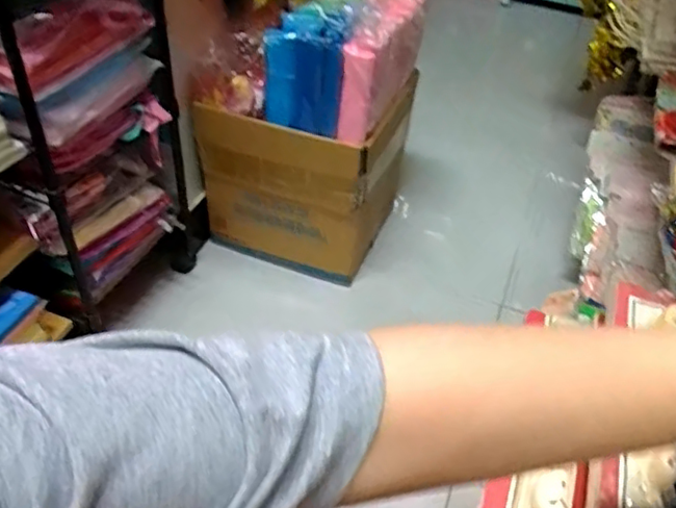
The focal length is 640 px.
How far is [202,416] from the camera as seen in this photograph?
0.668ft

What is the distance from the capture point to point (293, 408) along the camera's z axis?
0.702ft

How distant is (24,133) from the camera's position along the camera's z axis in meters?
0.794

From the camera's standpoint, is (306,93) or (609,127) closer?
(306,93)

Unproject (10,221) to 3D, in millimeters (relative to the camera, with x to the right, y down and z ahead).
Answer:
(-450, -45, 874)

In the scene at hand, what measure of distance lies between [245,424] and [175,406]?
23 mm

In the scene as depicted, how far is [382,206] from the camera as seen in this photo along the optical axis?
4.527ft

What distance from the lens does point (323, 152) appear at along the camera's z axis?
107.2 cm

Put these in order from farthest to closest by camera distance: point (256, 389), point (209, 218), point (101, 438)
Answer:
point (209, 218) > point (256, 389) > point (101, 438)

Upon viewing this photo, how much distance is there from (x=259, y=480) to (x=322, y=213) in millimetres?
991

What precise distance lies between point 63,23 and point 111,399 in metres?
0.718

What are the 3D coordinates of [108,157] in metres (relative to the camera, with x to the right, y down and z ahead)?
(-0.336, -0.141, 0.931)

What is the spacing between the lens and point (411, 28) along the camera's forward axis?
1.084m

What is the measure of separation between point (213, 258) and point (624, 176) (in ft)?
2.706

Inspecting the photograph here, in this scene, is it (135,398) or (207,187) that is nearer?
(135,398)

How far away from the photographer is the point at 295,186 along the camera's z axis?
1.146 meters

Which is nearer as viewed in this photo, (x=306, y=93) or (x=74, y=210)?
(x=74, y=210)

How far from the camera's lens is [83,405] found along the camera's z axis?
0.609ft

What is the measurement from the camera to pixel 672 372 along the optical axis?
0.817 ft

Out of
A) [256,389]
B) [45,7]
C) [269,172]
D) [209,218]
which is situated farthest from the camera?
[209,218]

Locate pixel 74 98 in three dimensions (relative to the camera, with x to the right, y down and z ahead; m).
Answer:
(-0.349, -0.206, 0.841)

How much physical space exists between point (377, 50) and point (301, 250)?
1.481 ft

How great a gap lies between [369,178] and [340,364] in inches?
36.43
